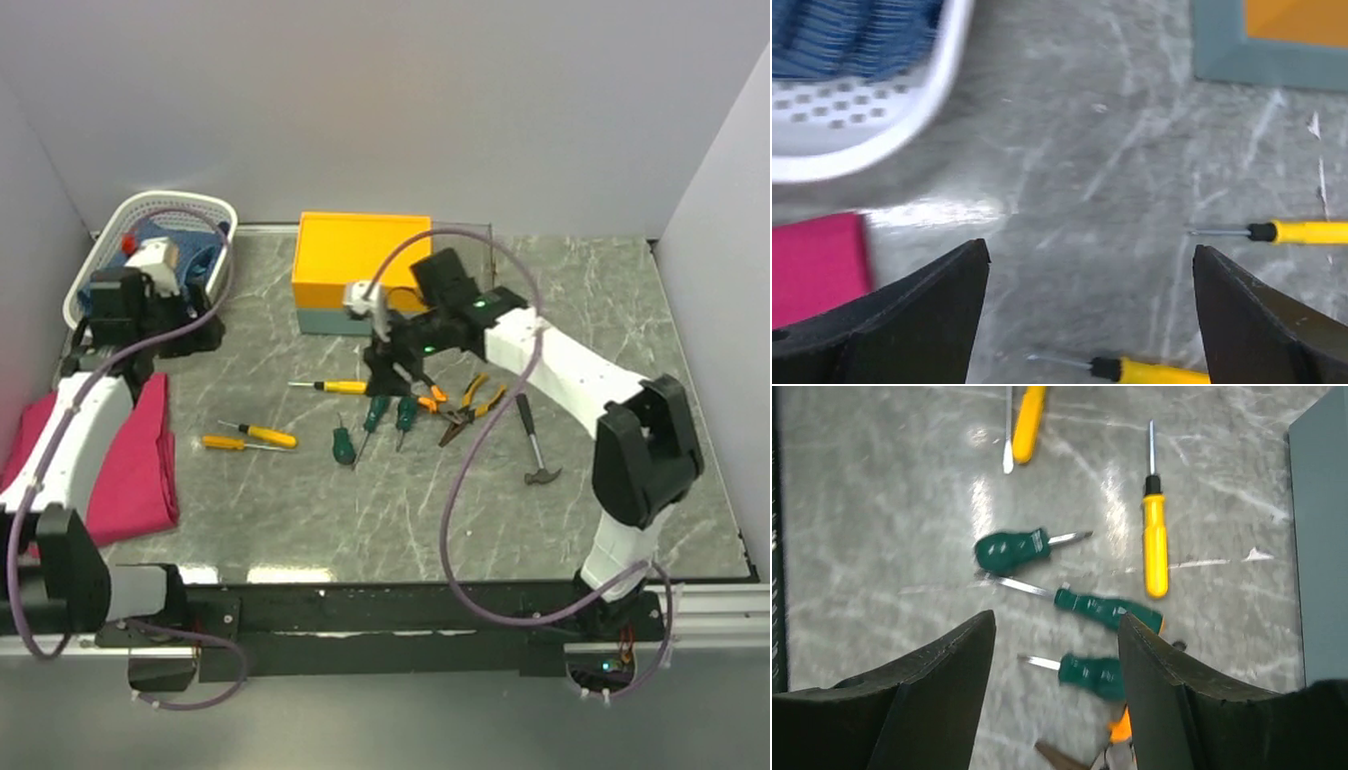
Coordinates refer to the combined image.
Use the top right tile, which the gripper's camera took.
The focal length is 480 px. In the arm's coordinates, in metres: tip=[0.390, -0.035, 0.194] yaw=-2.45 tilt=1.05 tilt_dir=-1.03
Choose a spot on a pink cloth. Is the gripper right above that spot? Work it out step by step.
Pink cloth: pixel (787, 274)
Where the gripper would land: (1035, 263)
Gap right in the picture ≈ -0.140 m
Gap up in the picture ≈ -0.009 m
Picture right, in the arm's axes = (cos(yaw), sin(yaw)) = (cos(-2.45), sin(-2.45)) = (-0.770, -0.638)
Picture up, in the arm's axes = (-sin(yaw), cos(yaw)) = (0.638, -0.770)
Move = gap right * picture right + gap up * picture up = -0.140 * (-0.770, -0.638) + (-0.009) * (0.638, -0.770) = (0.102, 0.096) m
Target = tip + move = (0.390, -0.035) + (0.102, 0.096) = (0.492, 0.061) m
Distance to move = sqrt(0.102^2 + 0.096^2) = 0.140 m
Lined up (within 0.02 m)? 0.140 >= 0.02, so no
